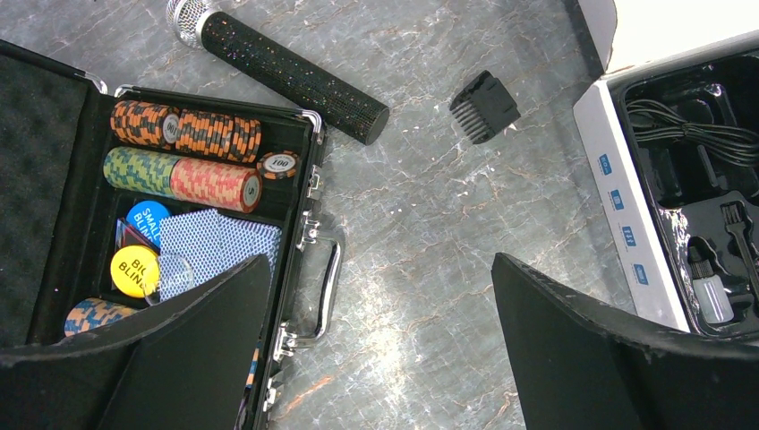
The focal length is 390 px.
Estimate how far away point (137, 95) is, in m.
0.358
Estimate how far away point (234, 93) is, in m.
0.382
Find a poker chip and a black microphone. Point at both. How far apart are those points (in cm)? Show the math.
Poker chip: at (277, 165), depth ≈ 34.4 cm
Black microphone: at (207, 29), depth ≈ 34.7 cm
Difference in the image plane ≈ 14.0 cm
Depth difference = 34.7 − 34.4 = 0.3 cm
Total distance = √(difference in the image plane² + depth difference²) = √(14.0² + 0.3²) = 14.0 cm
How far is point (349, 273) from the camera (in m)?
0.354
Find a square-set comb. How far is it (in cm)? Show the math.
Pixel: (483, 107)
Opposite edges: (461, 126), (506, 90)
Apparent size = √((506 − 461)² + (126 − 90)²) = 58 px
True size ≈ 4.8 cm
Distance from the camera = focal length × true size / apparent size = 390 × 4.8 / 58 = 32.3 cm
